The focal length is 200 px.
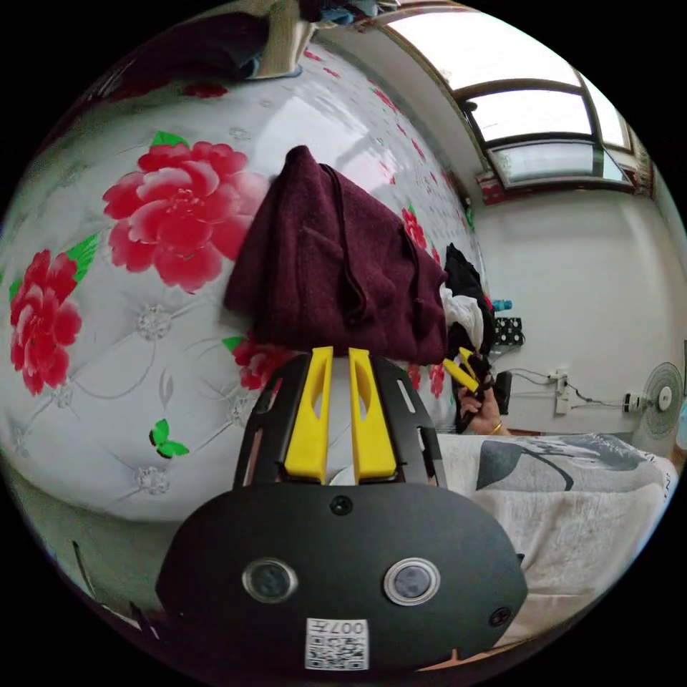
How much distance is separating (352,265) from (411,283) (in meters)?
0.197

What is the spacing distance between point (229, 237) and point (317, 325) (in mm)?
155

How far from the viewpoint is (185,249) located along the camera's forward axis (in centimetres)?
16.4

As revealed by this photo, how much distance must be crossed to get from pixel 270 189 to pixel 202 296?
0.179 meters

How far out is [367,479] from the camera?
6.2 centimetres

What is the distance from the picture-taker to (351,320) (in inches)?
10.35

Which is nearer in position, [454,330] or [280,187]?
[280,187]

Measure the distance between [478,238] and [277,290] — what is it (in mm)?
2343

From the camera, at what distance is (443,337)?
0.536 m

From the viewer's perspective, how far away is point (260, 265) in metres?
0.197

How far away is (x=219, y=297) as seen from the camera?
195 mm

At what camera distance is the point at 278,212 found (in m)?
0.205

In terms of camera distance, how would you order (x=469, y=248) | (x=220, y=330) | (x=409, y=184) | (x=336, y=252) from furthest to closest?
(x=469, y=248) → (x=409, y=184) → (x=336, y=252) → (x=220, y=330)

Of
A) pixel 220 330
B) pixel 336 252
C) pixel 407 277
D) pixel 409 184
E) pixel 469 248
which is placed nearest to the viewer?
pixel 220 330

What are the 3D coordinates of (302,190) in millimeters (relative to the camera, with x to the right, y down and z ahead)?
(-58, -212, 218)

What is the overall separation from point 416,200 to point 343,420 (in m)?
0.802

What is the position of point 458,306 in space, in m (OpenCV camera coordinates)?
(0.423, -0.160, 0.678)

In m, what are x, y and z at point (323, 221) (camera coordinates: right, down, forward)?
(-0.030, -0.178, 0.248)

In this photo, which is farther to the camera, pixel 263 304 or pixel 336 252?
pixel 336 252

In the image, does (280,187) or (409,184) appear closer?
(280,187)

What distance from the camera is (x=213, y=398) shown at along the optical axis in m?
0.188

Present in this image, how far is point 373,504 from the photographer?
0.046 meters

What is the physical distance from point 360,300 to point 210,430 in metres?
0.240
